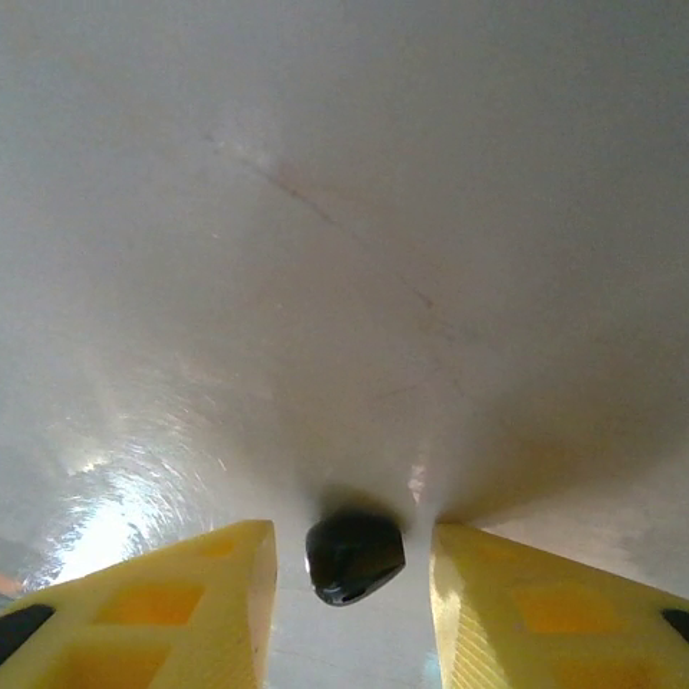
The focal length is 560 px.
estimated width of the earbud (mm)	16
